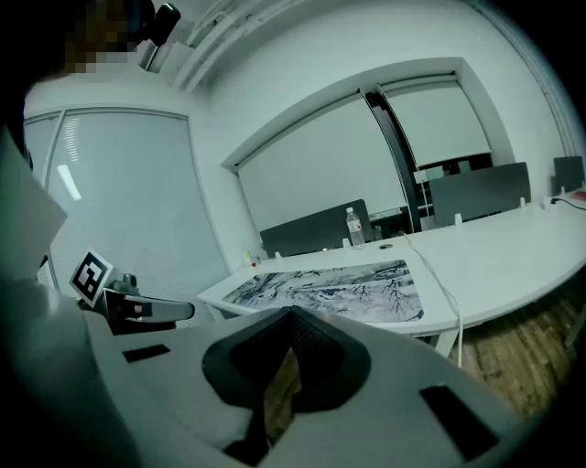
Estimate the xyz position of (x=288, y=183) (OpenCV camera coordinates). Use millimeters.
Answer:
(-26, -424, 1071)

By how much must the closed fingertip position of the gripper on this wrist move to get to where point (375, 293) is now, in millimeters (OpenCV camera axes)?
(241, 109, 230)

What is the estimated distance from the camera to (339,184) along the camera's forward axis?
89.8 centimetres

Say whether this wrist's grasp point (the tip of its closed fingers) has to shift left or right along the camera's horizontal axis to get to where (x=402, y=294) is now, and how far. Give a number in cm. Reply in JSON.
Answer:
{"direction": "right", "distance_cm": 29.2}

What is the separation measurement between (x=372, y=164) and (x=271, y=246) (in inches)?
36.63

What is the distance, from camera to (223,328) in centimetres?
7.1

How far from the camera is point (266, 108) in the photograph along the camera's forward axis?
0.833 metres

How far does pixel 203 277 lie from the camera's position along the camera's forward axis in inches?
35.71

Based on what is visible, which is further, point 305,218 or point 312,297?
point 305,218

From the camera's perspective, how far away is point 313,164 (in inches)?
37.10

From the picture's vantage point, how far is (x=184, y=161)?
0.915 m

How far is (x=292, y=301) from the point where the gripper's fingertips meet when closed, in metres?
0.386

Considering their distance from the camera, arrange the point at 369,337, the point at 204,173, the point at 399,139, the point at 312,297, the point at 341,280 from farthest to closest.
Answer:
the point at 204,173 > the point at 399,139 > the point at 341,280 > the point at 312,297 > the point at 369,337

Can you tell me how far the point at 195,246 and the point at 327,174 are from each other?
43.27 inches

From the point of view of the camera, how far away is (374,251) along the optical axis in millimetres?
604

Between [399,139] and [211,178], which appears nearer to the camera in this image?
[399,139]

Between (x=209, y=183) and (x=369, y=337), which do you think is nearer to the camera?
(x=369, y=337)

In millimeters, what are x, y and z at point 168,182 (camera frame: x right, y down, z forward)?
(-928, -402, 792)

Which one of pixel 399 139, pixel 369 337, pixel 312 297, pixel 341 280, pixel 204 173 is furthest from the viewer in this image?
pixel 204 173

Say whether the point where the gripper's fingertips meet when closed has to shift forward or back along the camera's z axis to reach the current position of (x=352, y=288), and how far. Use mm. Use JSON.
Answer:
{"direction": "forward", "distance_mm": 296}

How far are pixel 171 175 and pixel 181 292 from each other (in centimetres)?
87.2

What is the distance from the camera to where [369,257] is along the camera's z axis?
0.569m

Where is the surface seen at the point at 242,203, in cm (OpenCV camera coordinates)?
(-50.4, -32.9, 133.4)

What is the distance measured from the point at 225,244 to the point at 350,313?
1.069 metres

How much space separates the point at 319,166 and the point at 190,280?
1223 mm

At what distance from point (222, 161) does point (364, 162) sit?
48.75 inches

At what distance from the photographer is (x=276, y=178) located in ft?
3.646
